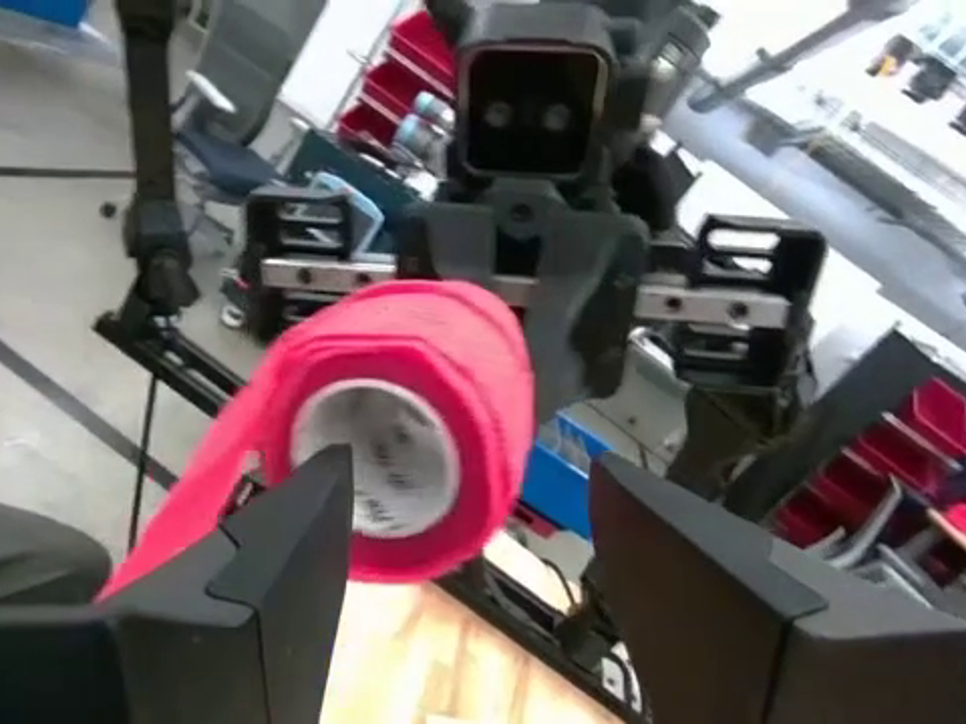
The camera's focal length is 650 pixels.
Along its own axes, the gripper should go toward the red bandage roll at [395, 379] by 1.4 centimetres left and 1.7 centimetres up.
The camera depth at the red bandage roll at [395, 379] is 10.5 centimetres.
